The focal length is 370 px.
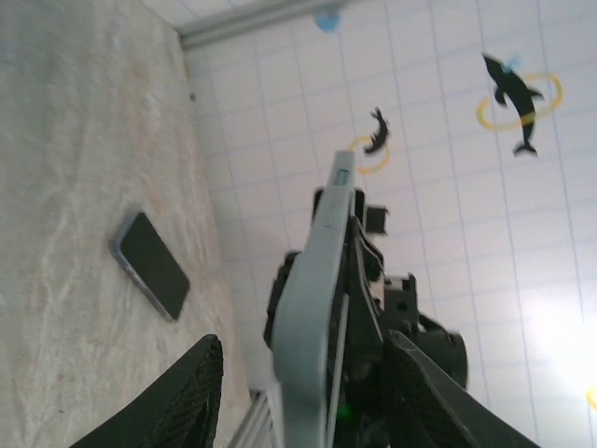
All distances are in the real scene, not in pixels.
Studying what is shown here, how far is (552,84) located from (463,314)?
0.43m

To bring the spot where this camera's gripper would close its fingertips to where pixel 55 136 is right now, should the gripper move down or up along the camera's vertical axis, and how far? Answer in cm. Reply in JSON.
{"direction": "up", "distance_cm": 12.0}

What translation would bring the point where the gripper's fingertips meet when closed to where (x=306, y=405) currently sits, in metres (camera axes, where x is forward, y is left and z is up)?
(0.002, -0.001, -0.015)

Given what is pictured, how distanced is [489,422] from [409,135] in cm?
66.1

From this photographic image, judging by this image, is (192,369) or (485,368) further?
(485,368)

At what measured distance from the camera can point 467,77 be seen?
24.87 inches

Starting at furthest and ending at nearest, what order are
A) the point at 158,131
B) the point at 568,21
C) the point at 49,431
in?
the point at 568,21
the point at 158,131
the point at 49,431

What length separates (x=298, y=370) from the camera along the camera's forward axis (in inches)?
3.75

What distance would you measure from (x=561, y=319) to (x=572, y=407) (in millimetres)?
168

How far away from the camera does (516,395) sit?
682mm

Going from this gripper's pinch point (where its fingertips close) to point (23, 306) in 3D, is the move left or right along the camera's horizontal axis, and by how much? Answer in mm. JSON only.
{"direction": "left", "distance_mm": 226}

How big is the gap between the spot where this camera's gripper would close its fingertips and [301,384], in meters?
0.009

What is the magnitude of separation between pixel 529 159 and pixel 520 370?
15.25 inches

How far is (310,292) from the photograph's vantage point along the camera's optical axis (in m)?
0.10

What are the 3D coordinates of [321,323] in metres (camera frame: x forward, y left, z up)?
(0.095, -0.006, -0.025)

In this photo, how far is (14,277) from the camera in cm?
29.4

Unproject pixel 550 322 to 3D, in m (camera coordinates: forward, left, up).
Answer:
(0.655, -0.459, -0.175)

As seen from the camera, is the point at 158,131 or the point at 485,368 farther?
the point at 485,368

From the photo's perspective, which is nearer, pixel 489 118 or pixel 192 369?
pixel 192 369

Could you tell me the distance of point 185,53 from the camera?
716 mm

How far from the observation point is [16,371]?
283 mm

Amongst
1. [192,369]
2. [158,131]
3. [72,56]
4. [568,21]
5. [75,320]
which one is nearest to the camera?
[192,369]

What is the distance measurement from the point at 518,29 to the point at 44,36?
685 mm

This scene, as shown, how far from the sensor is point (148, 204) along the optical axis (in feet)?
1.60

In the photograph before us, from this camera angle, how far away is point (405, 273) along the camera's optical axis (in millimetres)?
694

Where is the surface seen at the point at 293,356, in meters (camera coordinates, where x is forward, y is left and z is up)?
(0.095, 0.001, -0.034)

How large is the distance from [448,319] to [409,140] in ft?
1.13
